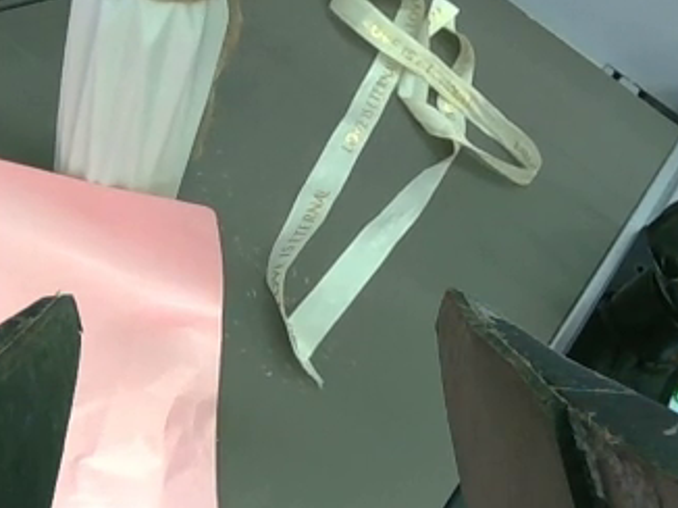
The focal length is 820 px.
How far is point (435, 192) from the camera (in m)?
0.626
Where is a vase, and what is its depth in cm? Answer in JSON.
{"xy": [152, 26], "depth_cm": 37.5}
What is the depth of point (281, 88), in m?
0.644
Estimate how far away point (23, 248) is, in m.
0.515
